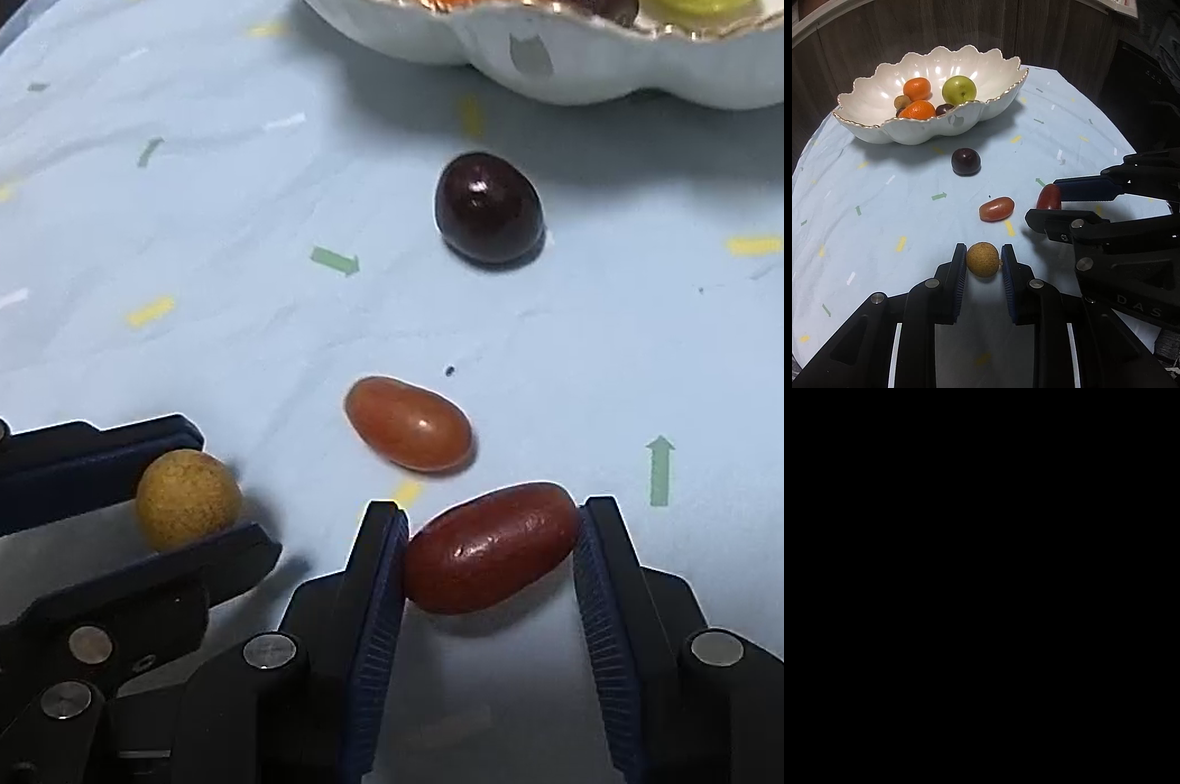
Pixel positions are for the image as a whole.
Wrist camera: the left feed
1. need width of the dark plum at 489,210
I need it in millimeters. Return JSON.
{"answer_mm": 27}
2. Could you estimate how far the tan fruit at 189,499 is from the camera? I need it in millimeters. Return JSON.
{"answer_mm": 123}
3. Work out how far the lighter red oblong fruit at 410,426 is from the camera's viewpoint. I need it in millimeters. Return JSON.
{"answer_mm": 148}
